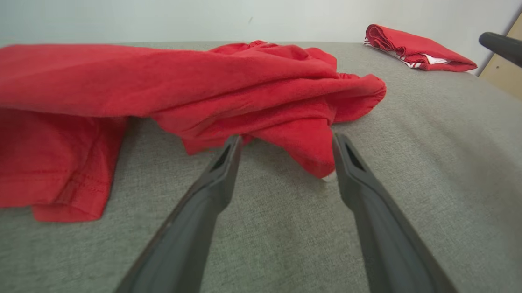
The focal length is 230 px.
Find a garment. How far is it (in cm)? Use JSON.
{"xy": [417, 51], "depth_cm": 40.1}
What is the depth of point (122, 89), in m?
0.099
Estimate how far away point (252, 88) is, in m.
0.133
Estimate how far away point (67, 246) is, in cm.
11.0
